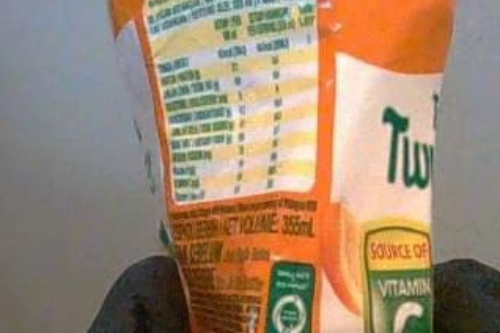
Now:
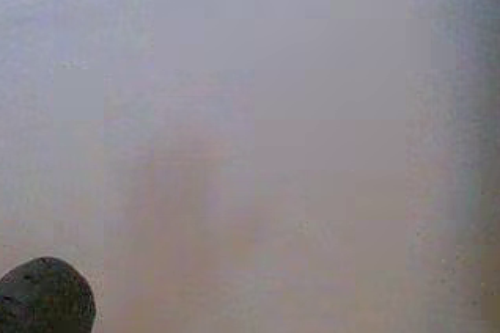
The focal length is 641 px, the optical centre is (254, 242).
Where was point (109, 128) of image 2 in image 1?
hidden
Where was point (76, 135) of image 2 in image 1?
hidden
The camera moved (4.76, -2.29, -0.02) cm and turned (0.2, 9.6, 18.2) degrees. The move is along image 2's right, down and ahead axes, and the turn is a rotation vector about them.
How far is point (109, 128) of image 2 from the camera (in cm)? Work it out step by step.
Match in image 1: hidden, so can't triangulate
Estimated depth ~ 43.0 cm
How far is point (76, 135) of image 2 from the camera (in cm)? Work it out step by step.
Match in image 1: hidden, so can't triangulate
Estimated depth ~ 43.1 cm
